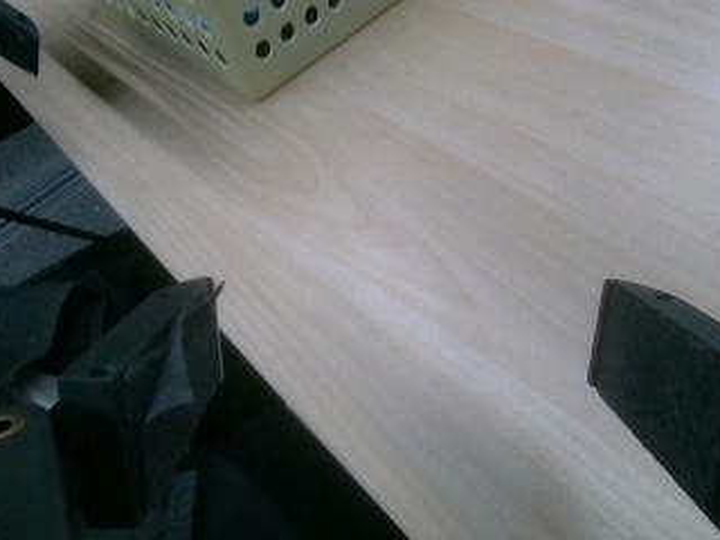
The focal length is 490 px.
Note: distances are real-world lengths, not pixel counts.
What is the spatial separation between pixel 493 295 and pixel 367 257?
0.149 ft

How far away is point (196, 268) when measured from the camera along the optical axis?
185 mm

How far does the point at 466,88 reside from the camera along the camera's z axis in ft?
0.70

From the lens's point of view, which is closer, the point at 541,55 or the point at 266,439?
the point at 541,55

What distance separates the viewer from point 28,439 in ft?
0.19

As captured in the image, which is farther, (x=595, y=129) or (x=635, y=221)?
(x=595, y=129)

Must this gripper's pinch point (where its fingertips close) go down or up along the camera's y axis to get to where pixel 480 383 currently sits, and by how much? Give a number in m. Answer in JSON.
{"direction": "down", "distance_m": 0.026}

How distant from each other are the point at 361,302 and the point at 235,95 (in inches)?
5.51

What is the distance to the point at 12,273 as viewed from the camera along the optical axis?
43.37 inches

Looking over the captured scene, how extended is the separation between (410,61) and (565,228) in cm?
11.6

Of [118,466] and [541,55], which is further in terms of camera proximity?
[541,55]

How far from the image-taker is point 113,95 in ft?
0.86

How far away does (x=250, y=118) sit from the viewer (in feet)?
0.75

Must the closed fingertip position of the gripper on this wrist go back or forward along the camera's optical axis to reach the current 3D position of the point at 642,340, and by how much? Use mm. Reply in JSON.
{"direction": "back", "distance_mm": 30}

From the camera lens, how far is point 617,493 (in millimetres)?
121

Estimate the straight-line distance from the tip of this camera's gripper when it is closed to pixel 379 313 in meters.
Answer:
0.05

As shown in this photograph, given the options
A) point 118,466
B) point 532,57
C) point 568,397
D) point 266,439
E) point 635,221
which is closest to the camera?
point 118,466

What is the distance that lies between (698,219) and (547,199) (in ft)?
0.15

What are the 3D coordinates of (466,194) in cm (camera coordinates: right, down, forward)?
(3.9, -2.8, 18.1)

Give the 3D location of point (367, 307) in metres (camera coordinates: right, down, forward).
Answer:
(0.003, 0.012, 0.163)

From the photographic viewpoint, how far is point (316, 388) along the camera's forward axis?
15.0cm

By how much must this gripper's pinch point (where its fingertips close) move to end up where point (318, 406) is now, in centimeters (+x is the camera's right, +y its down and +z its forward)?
(-2.1, 3.4, 3.4)

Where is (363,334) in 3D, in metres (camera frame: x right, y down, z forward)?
(0.001, 0.021, 0.157)

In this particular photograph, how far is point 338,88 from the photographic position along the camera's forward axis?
0.751 ft

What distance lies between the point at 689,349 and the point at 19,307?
1.012 feet

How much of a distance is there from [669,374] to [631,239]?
0.311 feet

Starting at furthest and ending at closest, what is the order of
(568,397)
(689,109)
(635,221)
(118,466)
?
1. (689,109)
2. (635,221)
3. (568,397)
4. (118,466)
